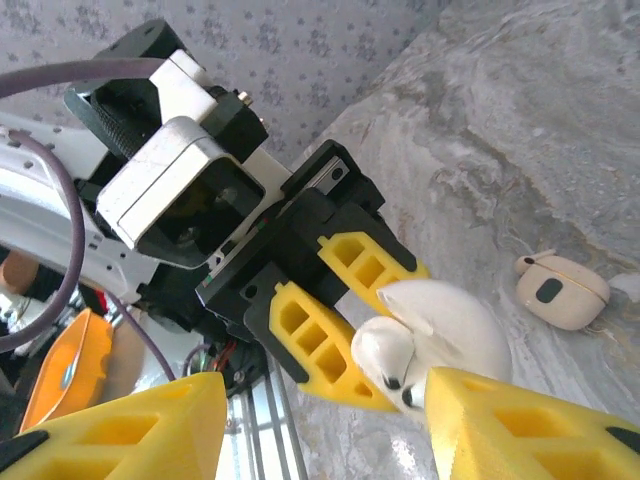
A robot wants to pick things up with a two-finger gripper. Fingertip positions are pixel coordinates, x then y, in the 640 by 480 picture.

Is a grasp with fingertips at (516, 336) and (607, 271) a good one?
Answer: No

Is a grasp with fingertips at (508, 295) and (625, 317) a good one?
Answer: Yes

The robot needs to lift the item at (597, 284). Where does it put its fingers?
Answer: [[506, 275], [618, 311]]

